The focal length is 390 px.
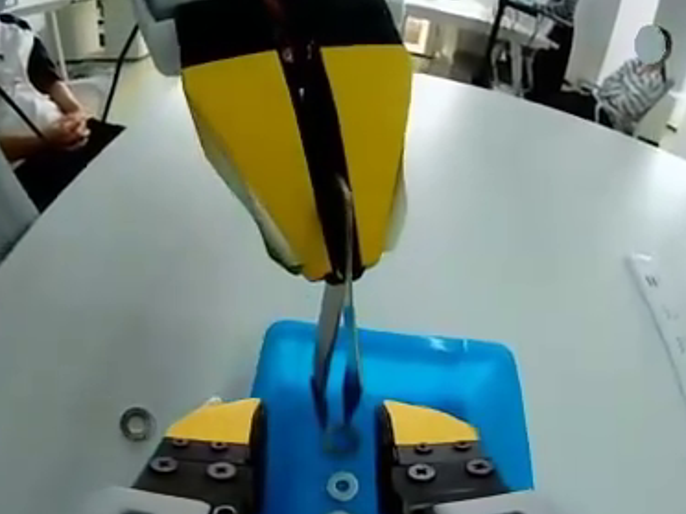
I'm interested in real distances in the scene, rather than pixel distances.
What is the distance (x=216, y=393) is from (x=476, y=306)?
18.6 centimetres

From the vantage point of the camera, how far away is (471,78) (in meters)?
2.45

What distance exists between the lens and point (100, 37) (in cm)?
272.9

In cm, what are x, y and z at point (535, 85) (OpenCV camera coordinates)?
(119.0, -101.8, 200.0)

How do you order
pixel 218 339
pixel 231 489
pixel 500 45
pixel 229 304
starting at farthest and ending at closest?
pixel 500 45
pixel 229 304
pixel 218 339
pixel 231 489

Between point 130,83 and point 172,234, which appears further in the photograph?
point 130,83

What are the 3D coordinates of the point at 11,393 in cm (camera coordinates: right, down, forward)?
(-19.6, 8.8, 16.0)

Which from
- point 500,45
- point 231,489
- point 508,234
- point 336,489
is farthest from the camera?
point 500,45

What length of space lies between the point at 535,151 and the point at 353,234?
517 mm

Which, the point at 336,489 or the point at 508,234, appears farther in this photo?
the point at 508,234

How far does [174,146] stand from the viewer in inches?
14.57

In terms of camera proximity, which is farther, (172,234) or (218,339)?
(172,234)

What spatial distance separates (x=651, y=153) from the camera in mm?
631

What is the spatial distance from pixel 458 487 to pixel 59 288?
27.2cm

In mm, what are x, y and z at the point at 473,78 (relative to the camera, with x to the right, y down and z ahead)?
(933, -1243, 2433)

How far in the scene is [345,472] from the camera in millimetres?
174

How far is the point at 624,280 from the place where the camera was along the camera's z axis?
0.32 m

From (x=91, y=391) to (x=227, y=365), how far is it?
8.4 cm

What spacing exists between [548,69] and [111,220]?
242.4 centimetres

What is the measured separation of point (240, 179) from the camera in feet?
0.23

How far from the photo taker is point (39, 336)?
0.19 metres

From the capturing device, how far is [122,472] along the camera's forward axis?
0.15 m

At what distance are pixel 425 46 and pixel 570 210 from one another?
3306 mm
